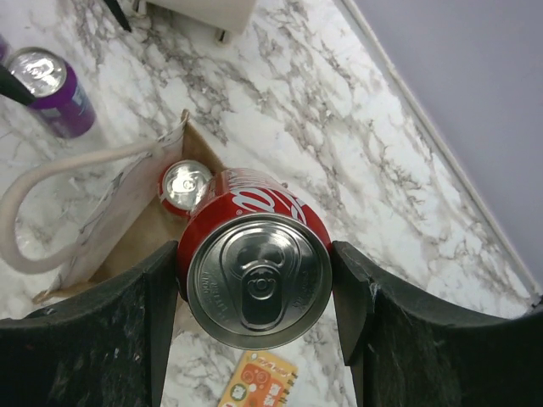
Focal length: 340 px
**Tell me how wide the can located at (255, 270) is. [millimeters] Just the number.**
60

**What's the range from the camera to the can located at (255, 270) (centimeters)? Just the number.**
12

